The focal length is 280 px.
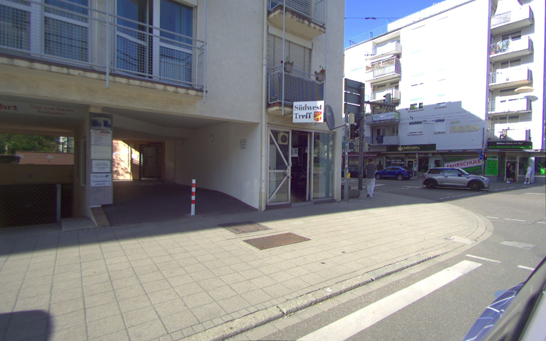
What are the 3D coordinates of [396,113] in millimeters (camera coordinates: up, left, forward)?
(6279, -15478, 34381)

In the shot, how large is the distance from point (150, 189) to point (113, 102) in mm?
5607

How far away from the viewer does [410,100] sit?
34119mm

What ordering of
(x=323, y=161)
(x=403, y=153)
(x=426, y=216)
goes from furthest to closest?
(x=403, y=153) → (x=323, y=161) → (x=426, y=216)

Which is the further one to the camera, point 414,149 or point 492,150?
point 414,149

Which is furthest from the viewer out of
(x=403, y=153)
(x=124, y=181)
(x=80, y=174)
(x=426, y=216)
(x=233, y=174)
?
(x=403, y=153)

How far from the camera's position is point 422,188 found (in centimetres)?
1854

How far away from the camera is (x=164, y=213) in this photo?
7.43 meters

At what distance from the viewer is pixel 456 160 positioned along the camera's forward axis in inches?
1243

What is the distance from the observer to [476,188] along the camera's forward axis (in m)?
17.7

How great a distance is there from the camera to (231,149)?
392 inches

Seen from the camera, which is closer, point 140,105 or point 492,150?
point 140,105

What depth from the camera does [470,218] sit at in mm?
8276

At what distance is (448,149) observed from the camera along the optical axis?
30.8 m

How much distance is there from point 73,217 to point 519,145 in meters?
35.9

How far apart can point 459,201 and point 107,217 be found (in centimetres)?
1356

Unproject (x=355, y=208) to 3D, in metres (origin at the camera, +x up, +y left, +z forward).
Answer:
(-1.31, -2.86, 9.32)

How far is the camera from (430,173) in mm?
19315

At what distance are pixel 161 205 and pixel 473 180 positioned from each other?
1904 cm

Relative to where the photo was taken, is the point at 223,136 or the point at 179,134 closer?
the point at 223,136

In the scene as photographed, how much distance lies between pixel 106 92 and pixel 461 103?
33960 millimetres

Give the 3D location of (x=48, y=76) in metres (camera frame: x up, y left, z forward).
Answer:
(1.67, 4.25, 5.42)

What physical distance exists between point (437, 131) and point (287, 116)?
95.2ft
